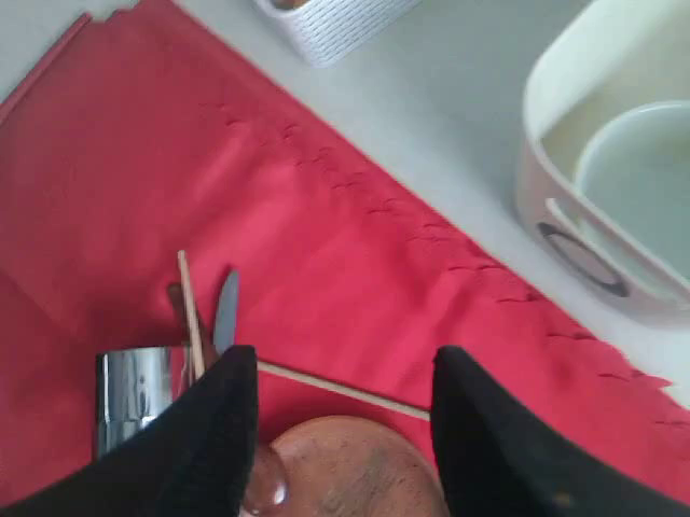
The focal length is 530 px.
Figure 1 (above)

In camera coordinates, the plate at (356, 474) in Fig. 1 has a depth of 35.8 centimeters.
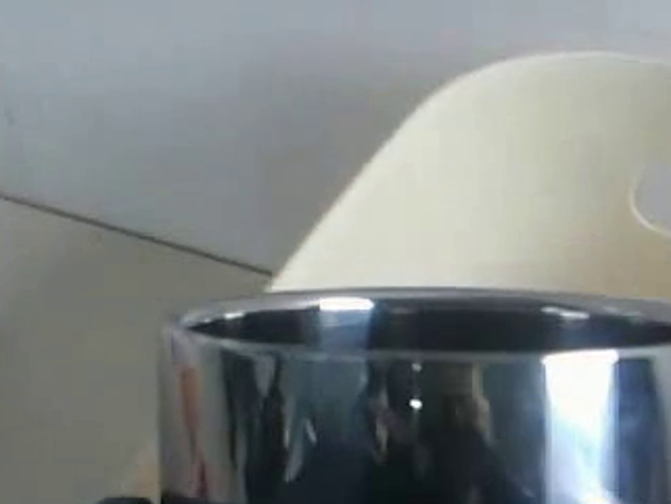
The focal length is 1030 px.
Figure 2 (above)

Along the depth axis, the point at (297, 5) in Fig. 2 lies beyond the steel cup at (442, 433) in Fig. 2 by 21.9 centimeters.
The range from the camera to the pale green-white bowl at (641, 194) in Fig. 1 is 37.2 centimeters.
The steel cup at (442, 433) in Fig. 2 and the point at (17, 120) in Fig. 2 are 33.0 centimeters apart.
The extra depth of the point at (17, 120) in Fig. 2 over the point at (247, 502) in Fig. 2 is 29.2 centimeters.
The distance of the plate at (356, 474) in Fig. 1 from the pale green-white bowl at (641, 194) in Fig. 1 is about 27.4 centimeters.
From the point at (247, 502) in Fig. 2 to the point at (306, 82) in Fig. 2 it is 24.1 centimeters.
